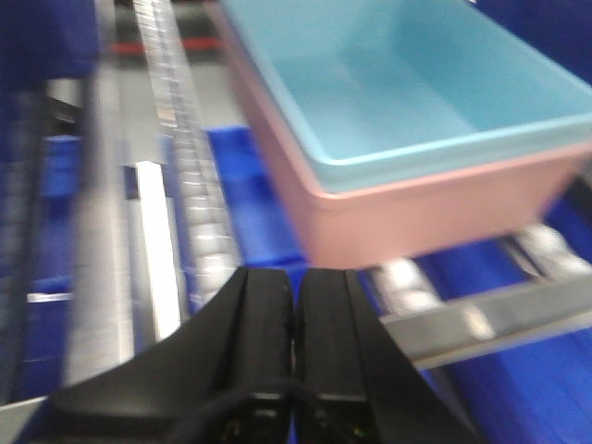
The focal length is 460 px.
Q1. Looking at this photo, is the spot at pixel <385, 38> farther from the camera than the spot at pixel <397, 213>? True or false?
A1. True

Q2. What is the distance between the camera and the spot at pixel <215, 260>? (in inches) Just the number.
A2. 15.9

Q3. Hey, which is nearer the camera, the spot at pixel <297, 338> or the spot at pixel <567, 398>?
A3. spot at pixel <297, 338>

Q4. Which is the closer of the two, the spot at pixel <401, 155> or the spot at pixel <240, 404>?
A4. spot at pixel <240, 404>

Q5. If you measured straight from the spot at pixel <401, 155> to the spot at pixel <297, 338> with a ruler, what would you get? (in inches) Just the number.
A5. 8.5

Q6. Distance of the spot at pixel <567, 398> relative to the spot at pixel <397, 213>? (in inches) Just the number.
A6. 24.6

